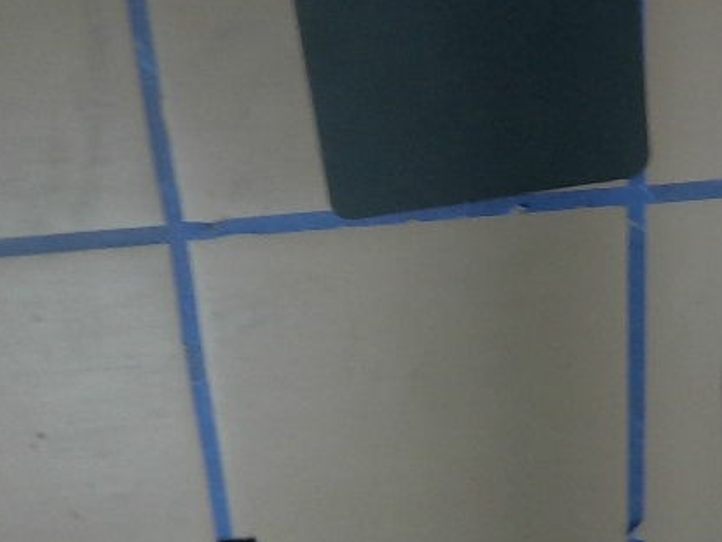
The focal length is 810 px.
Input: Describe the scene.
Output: A pale beige surface is marked into a grid with strips of tape. A flat, dark panel with rounded corners lies at the top, partly out of view. The rest of the surface is mostly empty, and the image is dim and slightly blurry.
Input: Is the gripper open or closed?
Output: Can't tell; it isn't clearly visible.
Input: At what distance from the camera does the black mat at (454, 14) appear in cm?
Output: 38.5 cm
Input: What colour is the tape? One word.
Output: Blue
